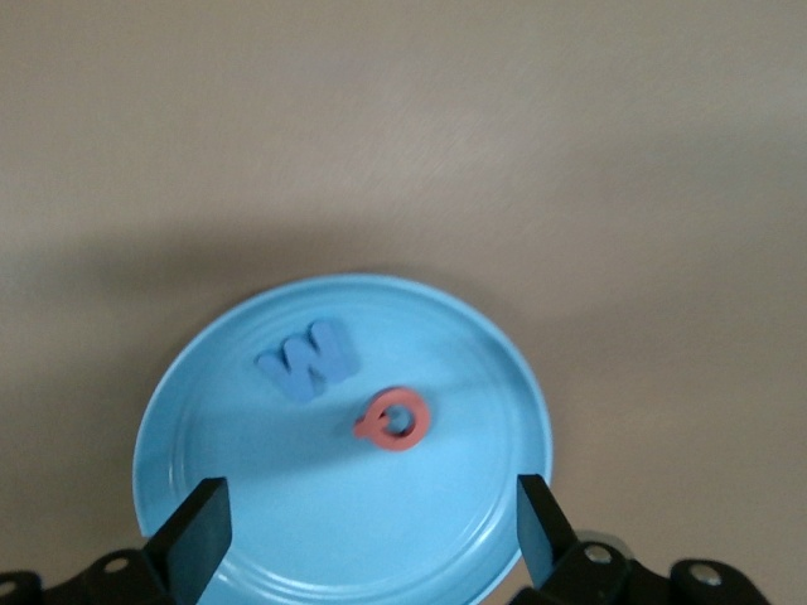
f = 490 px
1. how much to move the arm left or right and up or down so it lines up with the blue plate at (202, 391)
Answer in centimeters. Answer in JSON. Positive means left and down.
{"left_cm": 8.4, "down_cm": -1.1}
